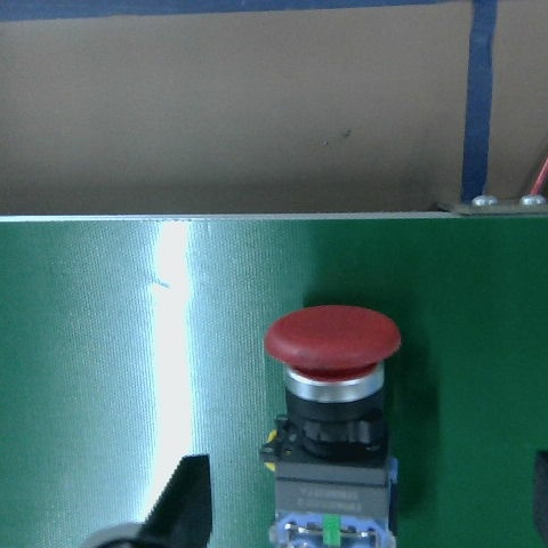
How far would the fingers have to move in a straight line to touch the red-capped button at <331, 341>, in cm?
4.2
